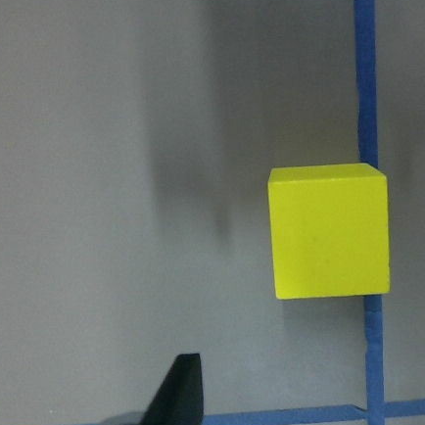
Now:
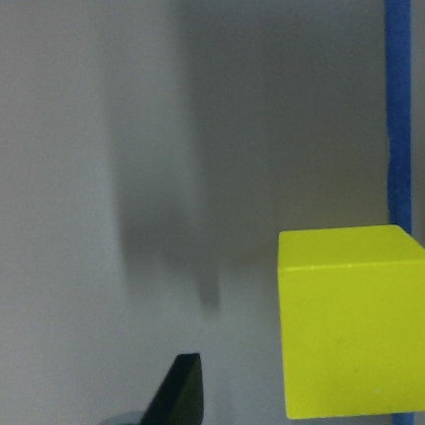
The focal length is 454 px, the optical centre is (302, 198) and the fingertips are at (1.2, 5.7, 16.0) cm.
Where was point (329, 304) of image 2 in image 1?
[306, 209]
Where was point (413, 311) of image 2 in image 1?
[369, 215]
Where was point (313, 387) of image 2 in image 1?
[296, 274]
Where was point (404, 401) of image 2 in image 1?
[364, 285]
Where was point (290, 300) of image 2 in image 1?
[277, 206]
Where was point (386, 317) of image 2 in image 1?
[349, 220]
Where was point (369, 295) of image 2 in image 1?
[336, 202]
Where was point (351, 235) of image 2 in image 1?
[328, 168]
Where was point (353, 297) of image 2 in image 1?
[323, 204]
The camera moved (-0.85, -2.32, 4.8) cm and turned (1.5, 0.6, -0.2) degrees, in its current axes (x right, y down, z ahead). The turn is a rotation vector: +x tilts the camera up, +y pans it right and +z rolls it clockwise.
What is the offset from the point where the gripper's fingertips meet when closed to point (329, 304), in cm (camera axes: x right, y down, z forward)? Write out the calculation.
In image 1: (306, 209)
Lens distortion: small
With the camera's turn undone = (306, 209) rotated by (-1.5, -0.6, 0.2) degrees = (301, 221)
Shift in y = 221 − 304 = -83 px
Pixels from centre = 221 − 198 = 23 px
Depth = (focal length × move down − pixels from centre × move ahead) ÷ shift = (454 × (-2.32) − 23 × 4.8) ÷ (-83) = (-1053.28 − 110.4) ÷ (-83) = -1163.68 ÷ (-83) = 14.0 cm
Right of the camera = (x − centre x) × depth ÷ focal length = (329 − 302) × 14.0 ÷ 454 = 0.8 cm
Down from the camera = (y − centre y) × depth ÷ focal length = (304 − 198) × 14.0 ÷ 454 = 3.3 cm
From the fingertips = (right, down, depth) − fingertips = (0.8, 3.3, 14.0) − (1.2, 5.7, 16.0) = (-0.4, -2.4, -2.0) cm
Between the fingers? no
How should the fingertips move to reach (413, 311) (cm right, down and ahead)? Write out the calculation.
In image 1: (369, 215)
Lens distortion: small
With the camera's turn undone = (369, 215) rotated by (-1.5, -0.6, 0.2) degrees = (364, 227)
Shift in y = 227 − 311 = -84 px
Pixels from centre = 227 − 198 = 29 px
Depth = (focal length × move down − pixels from centre × move ahead) ÷ shift = (454 × (-2.32) − 29 × 4.8) ÷ (-84) = (-1053.28 − 139.2) ÷ (-84) = -1192.48 ÷ (-84) = 14.2 cm
Right of the camera = (x − centre x) × depth ÷ focal length = (413 − 302) × 14.2 ÷ 454 = 3.5 cm
Down from the camera = (y − centre y) × depth ÷ focal length = (311 − 198) × 14.2 ÷ 454 = 3.5 cm
From the fingertips = (right, down, depth) − fingertips = (3.5, 3.5, 14.2) − (1.2, 5.7, 16.0) = (2.3, -2.2, -1.8) cm
Between the fingers? no
